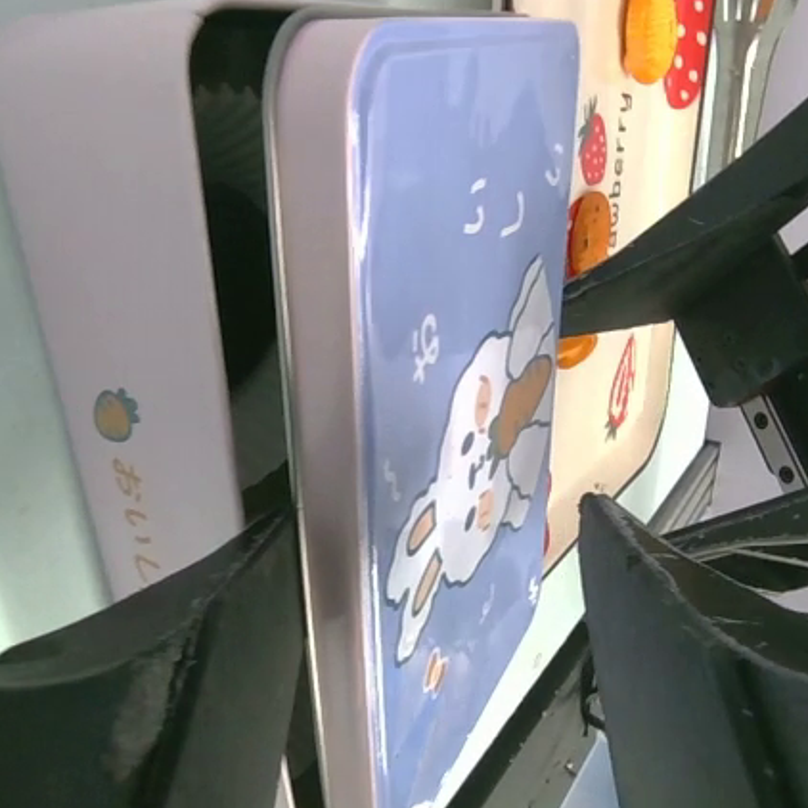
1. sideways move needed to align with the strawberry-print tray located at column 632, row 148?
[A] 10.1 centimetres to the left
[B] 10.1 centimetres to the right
[B]
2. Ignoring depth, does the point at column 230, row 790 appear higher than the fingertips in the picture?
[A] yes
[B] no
[B]
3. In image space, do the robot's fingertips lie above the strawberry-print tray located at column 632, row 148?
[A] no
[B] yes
[A]
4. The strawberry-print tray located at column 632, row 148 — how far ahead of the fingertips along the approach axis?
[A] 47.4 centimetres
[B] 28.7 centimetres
[B]
